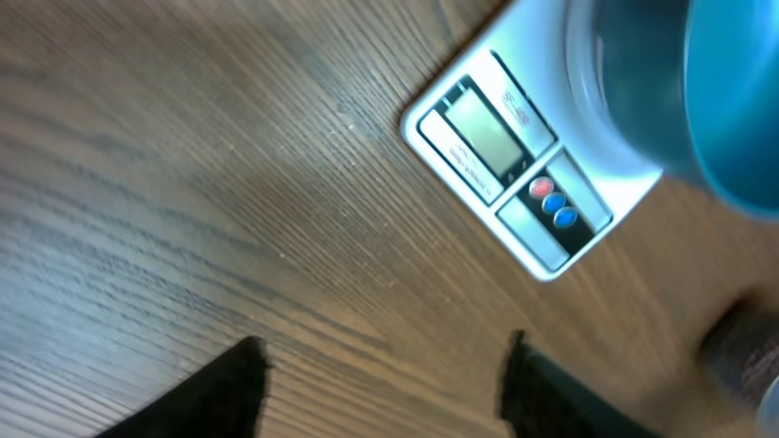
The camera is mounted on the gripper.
1. If the display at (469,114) slid straight away from the gripper, which way would it move across this image, left or right?
A. right B. left
A. right
2. If a marble started at the white scale at (509,129) and rolled straight toward the left edge of the photo, would it cross the photo's centre line?
A. yes B. no
A. yes
3. Would at least one of these be false in the camera view: 'the display is right of the gripper', 'the gripper is left of the display'?
A. yes B. no
B. no
